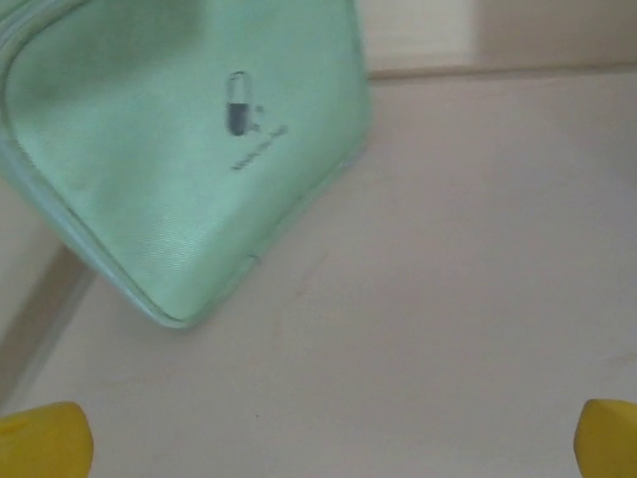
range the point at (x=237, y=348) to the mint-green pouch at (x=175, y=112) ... 16.6 cm
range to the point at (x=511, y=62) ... 50.0 cm
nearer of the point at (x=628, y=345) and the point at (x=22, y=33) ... the point at (x=22, y=33)
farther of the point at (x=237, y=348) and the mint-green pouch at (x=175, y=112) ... the point at (x=237, y=348)
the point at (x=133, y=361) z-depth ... 35.4 cm
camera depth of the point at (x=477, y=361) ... 30.0 cm
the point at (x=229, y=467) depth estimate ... 29.0 cm
